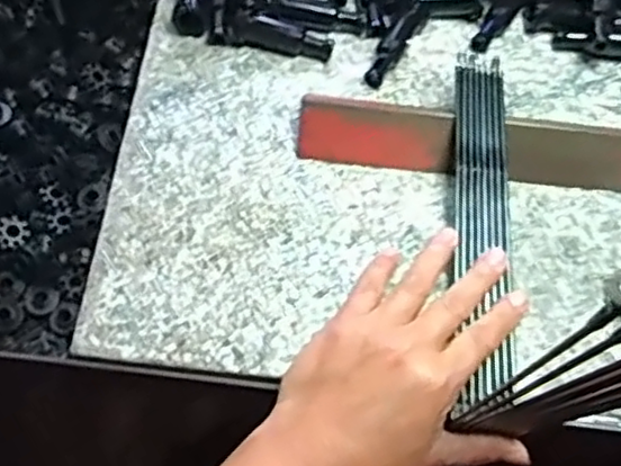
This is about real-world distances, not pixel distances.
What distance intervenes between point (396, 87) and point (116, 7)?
195 mm

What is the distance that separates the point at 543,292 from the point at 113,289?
0.811ft

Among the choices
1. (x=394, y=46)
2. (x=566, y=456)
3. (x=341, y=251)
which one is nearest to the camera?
(x=341, y=251)

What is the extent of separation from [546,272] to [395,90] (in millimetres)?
156

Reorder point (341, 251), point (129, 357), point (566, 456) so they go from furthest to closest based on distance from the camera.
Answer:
point (566, 456)
point (341, 251)
point (129, 357)

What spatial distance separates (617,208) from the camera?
473 mm

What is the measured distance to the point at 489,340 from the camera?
389mm

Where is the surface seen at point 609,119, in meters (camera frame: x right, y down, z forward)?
(0.198, -0.074, 0.508)

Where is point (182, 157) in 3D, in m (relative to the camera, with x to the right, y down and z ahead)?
(-0.079, -0.047, 0.469)

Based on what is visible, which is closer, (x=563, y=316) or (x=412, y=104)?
(x=563, y=316)

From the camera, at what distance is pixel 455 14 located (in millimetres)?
534

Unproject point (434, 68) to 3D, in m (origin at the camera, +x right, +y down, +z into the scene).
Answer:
(0.083, -0.110, 0.516)

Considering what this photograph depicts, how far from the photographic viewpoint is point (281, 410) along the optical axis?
0.375 meters

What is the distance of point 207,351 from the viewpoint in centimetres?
40.6

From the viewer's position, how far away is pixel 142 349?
0.405 m

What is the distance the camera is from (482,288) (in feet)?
1.331

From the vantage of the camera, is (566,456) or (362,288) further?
(566,456)

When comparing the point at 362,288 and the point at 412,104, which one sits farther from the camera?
the point at 412,104

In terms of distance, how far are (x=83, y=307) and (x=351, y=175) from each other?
0.180 metres

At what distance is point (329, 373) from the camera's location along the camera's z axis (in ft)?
1.237

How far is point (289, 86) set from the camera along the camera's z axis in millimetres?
503

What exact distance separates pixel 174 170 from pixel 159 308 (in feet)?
0.304

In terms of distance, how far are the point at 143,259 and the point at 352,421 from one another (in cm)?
15.6
